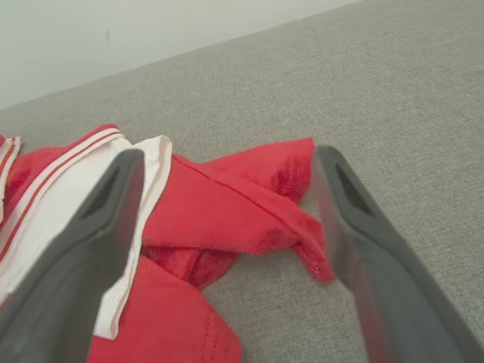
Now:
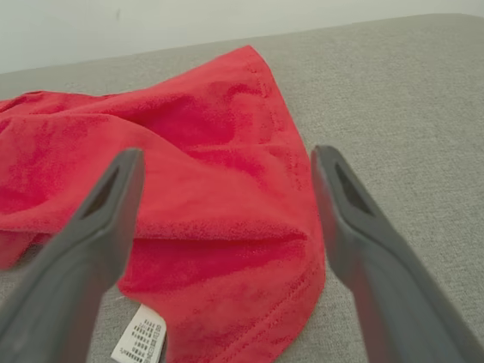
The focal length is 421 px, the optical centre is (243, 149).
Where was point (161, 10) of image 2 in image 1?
[148, 24]
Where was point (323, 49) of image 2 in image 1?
[303, 38]
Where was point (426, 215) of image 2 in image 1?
[410, 185]
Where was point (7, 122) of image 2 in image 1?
moved
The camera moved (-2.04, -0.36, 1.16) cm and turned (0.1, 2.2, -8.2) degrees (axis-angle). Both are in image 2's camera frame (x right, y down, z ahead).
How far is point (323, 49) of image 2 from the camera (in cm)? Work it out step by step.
Same point in image 1: (303, 38)
Lens distortion: small
Without the rotation = (303, 38) rotated by (-0.1, -2.2, 8.2) degrees = (302, 48)
Parallax in x = 302 - 323 = -21 px
Pixels from centre = 302 - 243 = 59 px
Depth = (focal length * move right - pixels from centre * move ahead) / parallax = (421 * (-2.04) - 59 * 1.16) / (-21) = (-858.84 - 68.44) / (-21) = -927.28 / (-21) = 44.2 cm
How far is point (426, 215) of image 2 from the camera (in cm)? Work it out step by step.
Same point in image 1: (410, 185)
Lens distortion: small
Without the rotation = (410, 185) rotated by (-0.1, -2.2, 8.2) degrees = (385, 207)
Parallax in x = 385 - 426 = -41 px
Pixels from centre = 385 - 243 = 142 px
Depth = (focal length * move right - pixels from centre * move ahead) / parallax = (421 * (-2.04) - 142 * 1.16) / (-41) = (-858.84 - 164.72) / (-41) = -1023.56 / (-41) = 25.0 cm
